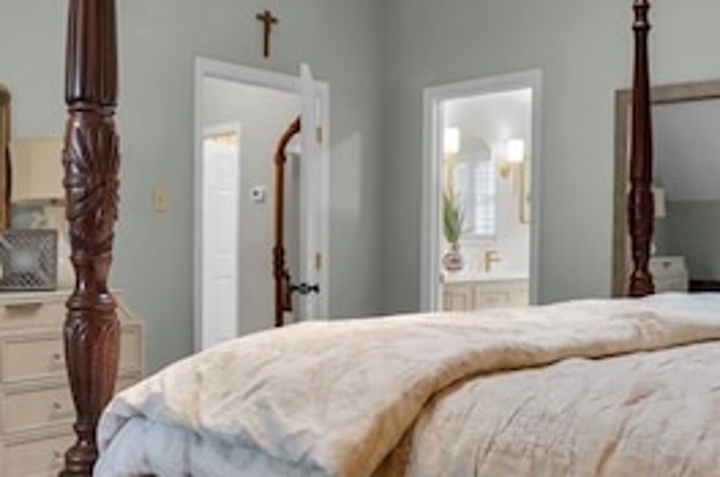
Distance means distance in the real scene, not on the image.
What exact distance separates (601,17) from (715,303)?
2569 millimetres

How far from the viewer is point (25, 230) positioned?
11.1 ft

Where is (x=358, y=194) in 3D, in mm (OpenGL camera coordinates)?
(-9, 256, -4963)

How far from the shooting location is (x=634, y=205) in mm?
2799

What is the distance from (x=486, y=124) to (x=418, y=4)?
5.18 feet

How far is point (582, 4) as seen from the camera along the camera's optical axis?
418cm

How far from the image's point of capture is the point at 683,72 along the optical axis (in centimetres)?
383

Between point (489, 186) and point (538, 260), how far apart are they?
198 cm

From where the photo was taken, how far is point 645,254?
277cm

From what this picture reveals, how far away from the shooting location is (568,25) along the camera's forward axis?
13.9 feet

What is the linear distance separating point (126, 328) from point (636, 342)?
102 inches

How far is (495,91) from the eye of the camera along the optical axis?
4.57 meters

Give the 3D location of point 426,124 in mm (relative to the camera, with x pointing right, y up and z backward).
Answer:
(388, 664, -4873)

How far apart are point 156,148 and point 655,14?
2.43m

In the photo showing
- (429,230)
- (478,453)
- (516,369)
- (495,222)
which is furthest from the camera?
(495,222)

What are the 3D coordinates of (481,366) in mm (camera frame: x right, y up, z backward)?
(149, -158, -1025)

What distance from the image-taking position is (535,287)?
4.37 meters

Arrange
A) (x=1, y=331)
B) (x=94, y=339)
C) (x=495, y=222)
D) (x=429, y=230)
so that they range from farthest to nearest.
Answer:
(x=495, y=222)
(x=429, y=230)
(x=1, y=331)
(x=94, y=339)

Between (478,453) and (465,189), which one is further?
(465,189)

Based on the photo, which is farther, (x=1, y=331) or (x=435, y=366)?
(x=1, y=331)

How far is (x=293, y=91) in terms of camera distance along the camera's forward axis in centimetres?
458

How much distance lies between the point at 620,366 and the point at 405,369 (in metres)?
0.28
